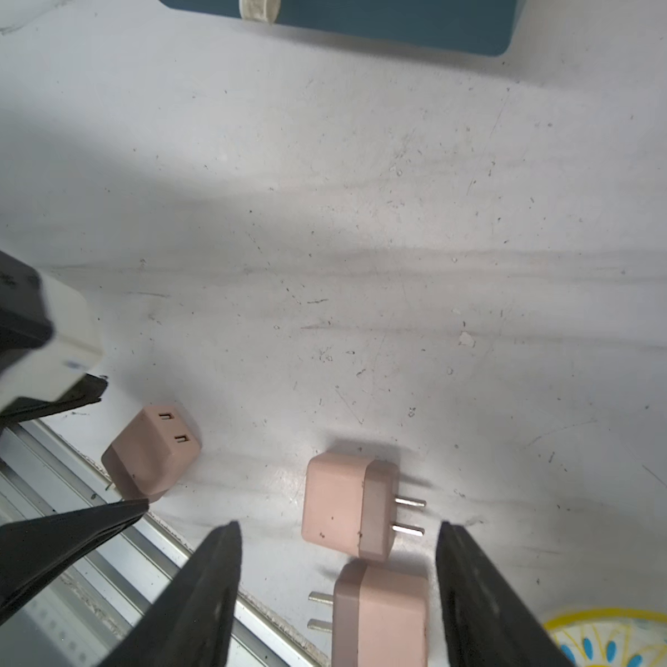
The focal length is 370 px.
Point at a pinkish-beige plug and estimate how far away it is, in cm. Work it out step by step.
Location: (154, 450)
Edge pixels: (123, 429), (178, 479)
Size in pixels = √((178 − 123)² + (479 − 429)²) = 74 px
Actual size ≈ 4.6 cm
Depth = focal length × actual size ÷ size in pixels = 370 × 4.6 ÷ 74 = 23.0 cm
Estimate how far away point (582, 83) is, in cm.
20.4
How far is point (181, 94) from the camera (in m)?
0.286
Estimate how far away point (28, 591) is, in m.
0.147
